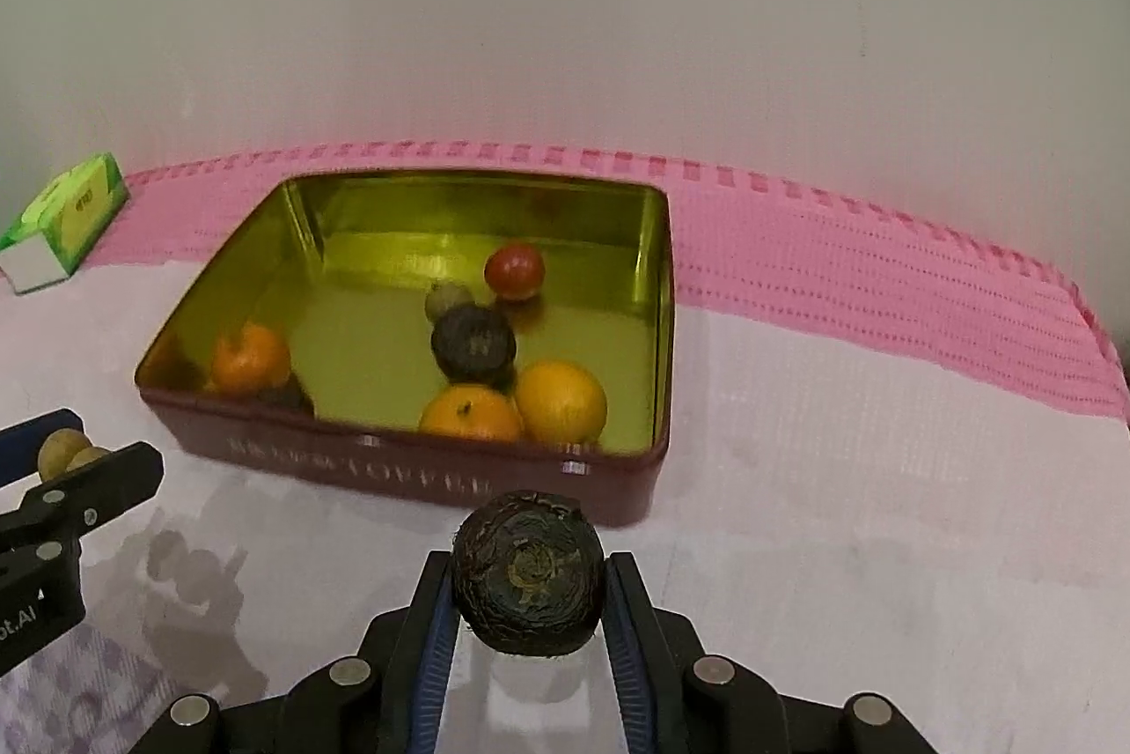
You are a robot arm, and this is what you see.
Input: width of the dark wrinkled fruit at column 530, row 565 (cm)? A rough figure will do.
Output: I'd say 3 cm.
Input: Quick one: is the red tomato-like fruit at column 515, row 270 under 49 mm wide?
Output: Yes
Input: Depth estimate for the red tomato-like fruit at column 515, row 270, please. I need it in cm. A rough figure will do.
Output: Roughly 27 cm.
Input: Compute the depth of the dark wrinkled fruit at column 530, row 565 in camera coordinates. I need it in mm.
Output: It's about 109 mm away.
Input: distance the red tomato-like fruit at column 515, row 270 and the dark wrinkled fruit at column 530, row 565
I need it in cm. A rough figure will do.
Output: My estimate is 19 cm.
